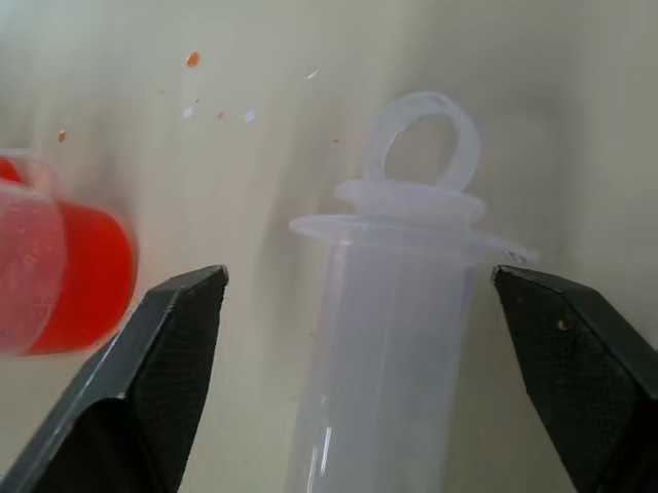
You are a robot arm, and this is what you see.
Out of the point at [278, 328] and the point at [81, 313], closest to the camera is the point at [278, 328].
Comparing how far the point at [150, 184] and the point at [402, 281] are from the camera, the farther is the point at [150, 184].
The depth of the point at [88, 250] is 16.0 cm.
Relative to the camera, the point at [300, 115] sits at a depth of 14.0 cm.
The point at [267, 109] sits 14.9 cm from the camera.
